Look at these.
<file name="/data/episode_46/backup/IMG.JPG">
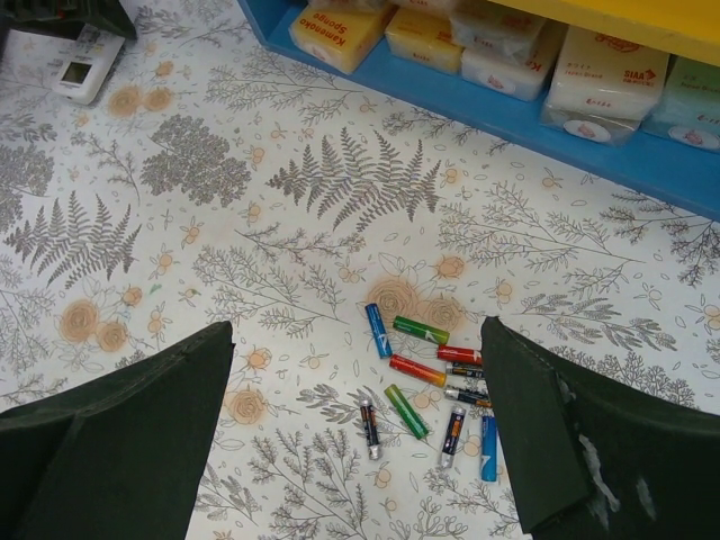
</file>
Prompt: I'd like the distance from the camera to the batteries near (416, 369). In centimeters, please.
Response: 32.8

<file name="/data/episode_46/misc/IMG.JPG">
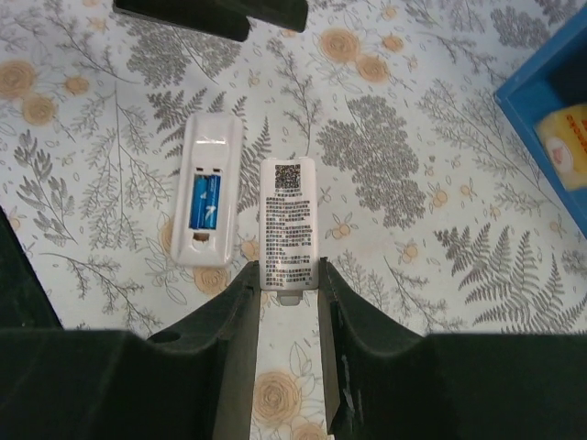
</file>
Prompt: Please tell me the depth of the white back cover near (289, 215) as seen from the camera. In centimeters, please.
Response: 14.5

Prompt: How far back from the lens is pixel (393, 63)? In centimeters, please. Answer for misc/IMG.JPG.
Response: 35.5

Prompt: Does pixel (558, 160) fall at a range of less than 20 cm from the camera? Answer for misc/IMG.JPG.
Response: no

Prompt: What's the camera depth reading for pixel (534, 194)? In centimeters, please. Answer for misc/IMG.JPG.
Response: 33.2

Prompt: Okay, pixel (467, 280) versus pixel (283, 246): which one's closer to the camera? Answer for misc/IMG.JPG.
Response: pixel (283, 246)

